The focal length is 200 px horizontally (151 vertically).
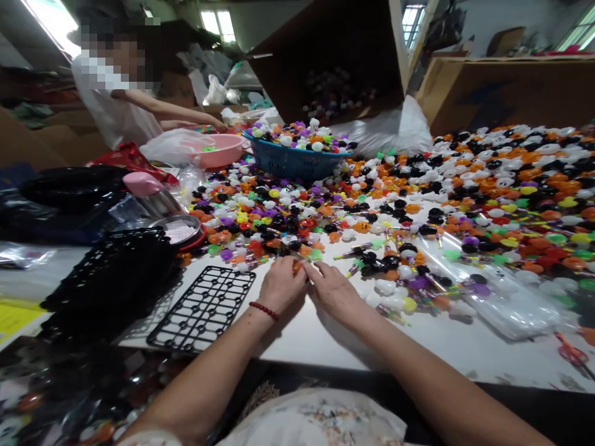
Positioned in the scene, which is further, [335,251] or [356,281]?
[335,251]

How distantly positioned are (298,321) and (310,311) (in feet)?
0.11

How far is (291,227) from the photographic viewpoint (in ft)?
1.67

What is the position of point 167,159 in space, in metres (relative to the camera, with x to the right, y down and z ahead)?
(-0.508, -0.330, 0.793)

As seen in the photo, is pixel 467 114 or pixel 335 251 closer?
pixel 335 251

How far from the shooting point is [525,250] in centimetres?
46.0

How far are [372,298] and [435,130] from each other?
111.1 centimetres

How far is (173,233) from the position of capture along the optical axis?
1.804 feet

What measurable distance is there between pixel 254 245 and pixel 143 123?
1190mm

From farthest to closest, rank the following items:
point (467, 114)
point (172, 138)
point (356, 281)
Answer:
point (467, 114), point (172, 138), point (356, 281)

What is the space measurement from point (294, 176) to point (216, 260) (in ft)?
1.34

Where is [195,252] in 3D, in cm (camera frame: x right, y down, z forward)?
(-25.9, 10.0, 51.0)

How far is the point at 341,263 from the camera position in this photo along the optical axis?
48.8 centimetres

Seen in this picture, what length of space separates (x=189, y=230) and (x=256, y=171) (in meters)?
0.36

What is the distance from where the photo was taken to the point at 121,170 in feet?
1.86

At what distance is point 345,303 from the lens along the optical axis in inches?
12.51

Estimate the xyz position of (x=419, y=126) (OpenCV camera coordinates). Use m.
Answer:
(0.496, -0.522, 0.782)

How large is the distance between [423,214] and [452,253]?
0.21 m

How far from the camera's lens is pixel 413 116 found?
2.584 feet

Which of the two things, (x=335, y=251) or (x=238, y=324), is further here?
(x=335, y=251)

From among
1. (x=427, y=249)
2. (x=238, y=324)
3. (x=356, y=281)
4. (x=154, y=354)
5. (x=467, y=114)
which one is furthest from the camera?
(x=467, y=114)

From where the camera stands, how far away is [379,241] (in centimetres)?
53.7

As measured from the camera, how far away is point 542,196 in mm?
507
